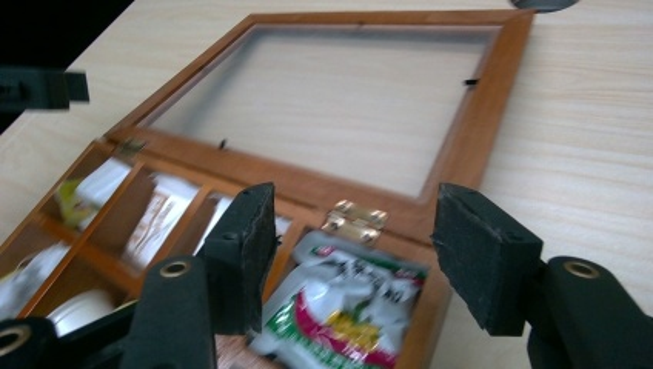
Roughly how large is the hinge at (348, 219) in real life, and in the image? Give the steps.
Real size ≈ 2.5 cm
Opposite edges: (329, 212), (381, 231)
Apparent size = √((381 - 329)² + (231 - 212)²) = 55 px
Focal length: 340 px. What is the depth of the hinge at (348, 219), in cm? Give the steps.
Distance = focal length × real size / apparent size = 340 × 2.5 / 55 = 15.5 cm
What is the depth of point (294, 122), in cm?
26.2
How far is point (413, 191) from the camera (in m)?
0.200
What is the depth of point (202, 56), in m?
0.302
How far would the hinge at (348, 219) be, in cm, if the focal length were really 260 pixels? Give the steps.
Distance = focal length × real size / apparent size = 260 × 2.5 / 55 = 11.8 cm
